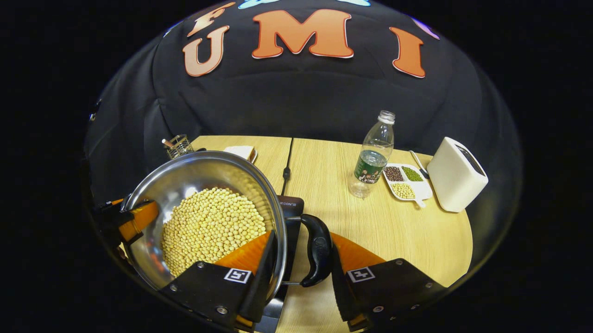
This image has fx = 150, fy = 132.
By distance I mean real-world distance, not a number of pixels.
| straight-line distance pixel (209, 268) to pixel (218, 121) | 69.3 cm |
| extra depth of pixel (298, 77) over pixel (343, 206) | 11.1 cm |
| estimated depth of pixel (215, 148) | 53.3 cm |
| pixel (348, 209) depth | 31.7 cm |
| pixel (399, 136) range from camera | 53.2 cm |
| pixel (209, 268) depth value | 5.6 cm |
